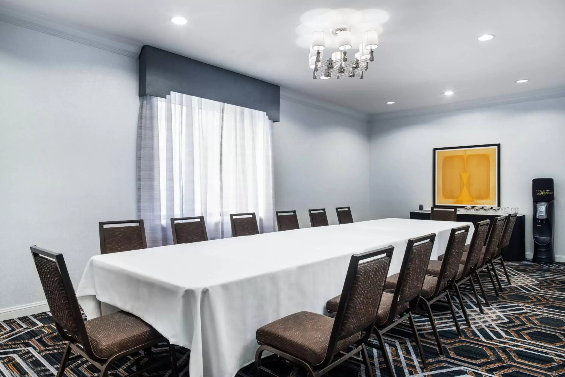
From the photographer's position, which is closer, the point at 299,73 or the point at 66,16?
the point at 66,16

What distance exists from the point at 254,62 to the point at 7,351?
3896mm

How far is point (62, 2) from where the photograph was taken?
324 centimetres

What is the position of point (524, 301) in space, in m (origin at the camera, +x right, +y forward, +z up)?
(2.59, 3.91, -1.21)

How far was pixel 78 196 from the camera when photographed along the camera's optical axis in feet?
12.4

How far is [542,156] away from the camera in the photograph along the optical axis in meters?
6.23

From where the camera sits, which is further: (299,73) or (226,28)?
(299,73)

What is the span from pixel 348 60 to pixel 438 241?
7.22ft

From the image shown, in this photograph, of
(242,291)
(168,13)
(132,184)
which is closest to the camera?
(242,291)

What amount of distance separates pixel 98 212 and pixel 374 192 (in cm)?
605

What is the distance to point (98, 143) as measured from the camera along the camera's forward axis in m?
3.92

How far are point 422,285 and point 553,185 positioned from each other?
195 inches

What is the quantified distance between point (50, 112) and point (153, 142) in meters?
1.03

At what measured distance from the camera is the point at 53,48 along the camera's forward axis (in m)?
3.65

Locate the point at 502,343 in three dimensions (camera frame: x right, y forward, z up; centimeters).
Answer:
(171, 285, -121)

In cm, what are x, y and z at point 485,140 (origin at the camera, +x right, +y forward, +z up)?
(379, 682, 89)

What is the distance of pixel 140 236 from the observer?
10.3 feet

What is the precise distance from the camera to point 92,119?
153 inches

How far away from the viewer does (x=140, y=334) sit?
1862 mm

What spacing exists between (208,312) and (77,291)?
50.0 inches

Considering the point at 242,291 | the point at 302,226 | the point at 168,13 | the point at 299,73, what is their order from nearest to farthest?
the point at 242,291 < the point at 168,13 < the point at 299,73 < the point at 302,226

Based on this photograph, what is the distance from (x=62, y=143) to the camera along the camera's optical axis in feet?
12.1
